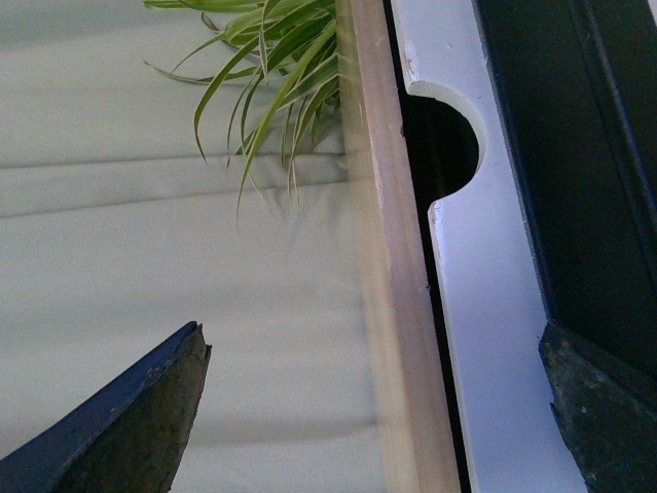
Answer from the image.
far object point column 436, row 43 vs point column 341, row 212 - point column 341, row 212
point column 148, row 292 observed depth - 39.5 centimeters
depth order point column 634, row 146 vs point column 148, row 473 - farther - point column 634, row 146
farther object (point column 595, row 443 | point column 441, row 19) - point column 441, row 19
